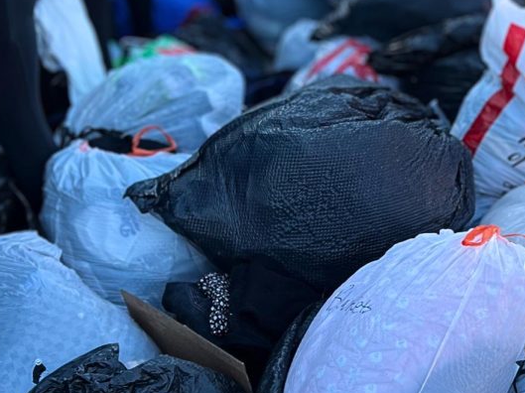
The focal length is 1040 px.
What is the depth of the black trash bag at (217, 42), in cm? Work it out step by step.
Edges: (185, 19), (271, 65)
Physical size ≈ 38.0 cm
Apparent size = sqrt((271 - 185)^2 + (65 - 19)^2) = 98 px
Distance from the camera = focal length * physical size / apparent size = 1040 * 38.0 / 98 = 403.3 cm
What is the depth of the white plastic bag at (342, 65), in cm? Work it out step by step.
Edges: (287, 88), (385, 79)
Physical size ≈ 29.5 cm
Apparent size = sqrt((385 - 287)^2 + (88 - 79)^2) = 98 px
Distance from the camera = focal length * physical size / apparent size = 1040 * 29.5 / 98 = 313.1 cm
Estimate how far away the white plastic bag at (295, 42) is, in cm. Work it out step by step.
Edges: (316, 21), (279, 69)
Physical size ≈ 21.3 cm
Apparent size = sqrt((316 - 279)^2 + (69 - 21)^2) = 61 px
Distance from the camera = focal length * physical size / apparent size = 1040 * 21.3 / 61 = 363.1 cm
